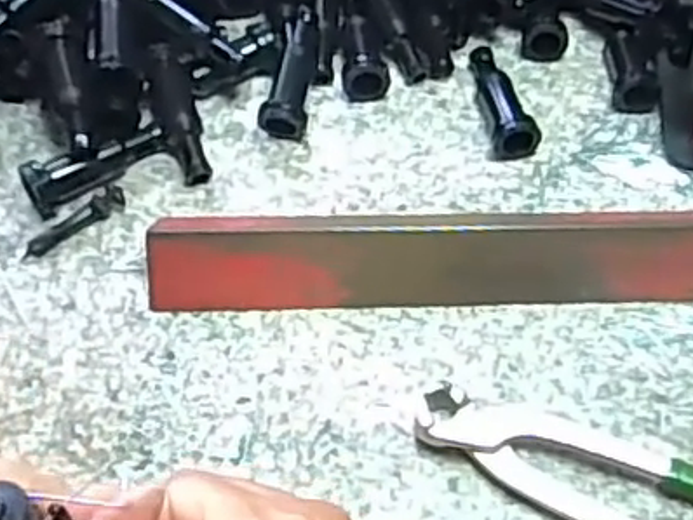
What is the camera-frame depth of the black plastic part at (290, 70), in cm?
51.2
